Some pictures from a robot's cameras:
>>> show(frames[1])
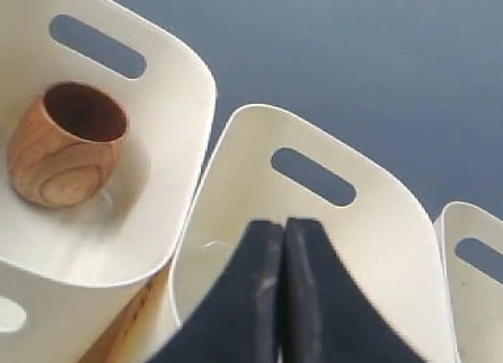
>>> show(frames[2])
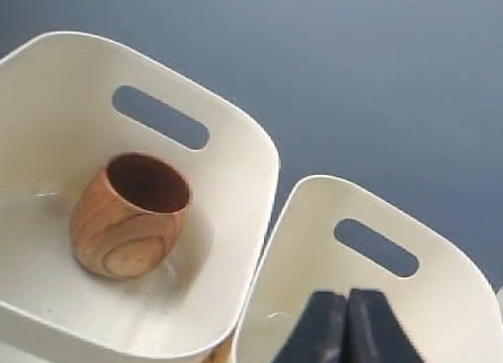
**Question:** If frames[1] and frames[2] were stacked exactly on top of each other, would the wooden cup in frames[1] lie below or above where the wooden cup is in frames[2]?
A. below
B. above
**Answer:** B. above

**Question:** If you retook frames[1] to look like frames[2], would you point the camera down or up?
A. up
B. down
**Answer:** A. up

